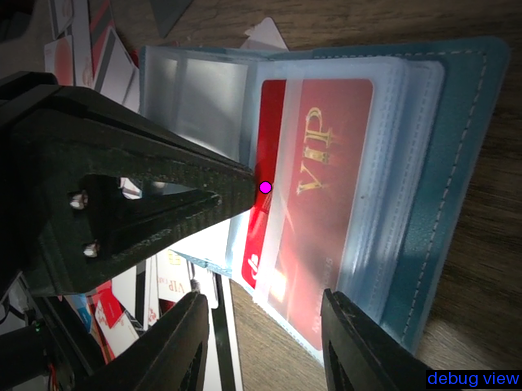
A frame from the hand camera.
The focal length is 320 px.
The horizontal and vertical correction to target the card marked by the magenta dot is 0 centimetres right and 2 centimetres up.
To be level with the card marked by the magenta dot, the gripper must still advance 4 centimetres.
